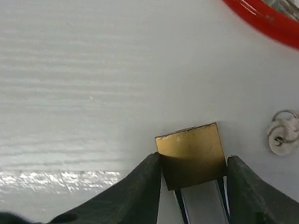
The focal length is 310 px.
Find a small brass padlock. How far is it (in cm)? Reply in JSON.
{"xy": [190, 153], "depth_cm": 14.3}
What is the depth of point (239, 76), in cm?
15.7
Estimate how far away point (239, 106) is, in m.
0.16
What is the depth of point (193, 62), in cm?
15.5
